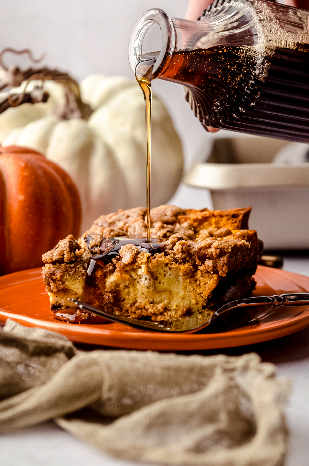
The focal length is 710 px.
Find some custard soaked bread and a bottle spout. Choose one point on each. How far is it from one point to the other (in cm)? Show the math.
Custard soaked bread: at (162, 272), depth ≈ 34.1 cm
Bottle spout: at (152, 41), depth ≈ 34.5 cm
Gap across the image ≈ 11.3 cm
Depth gap = 34.5 - 34.1 = 0.4 cm
Total distance = √(gap across the image² + depth gap²) = √(11.3² + 0.4²) = 11.3 cm
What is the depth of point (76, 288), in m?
0.342
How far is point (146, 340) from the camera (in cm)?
29.7
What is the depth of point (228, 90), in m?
0.361
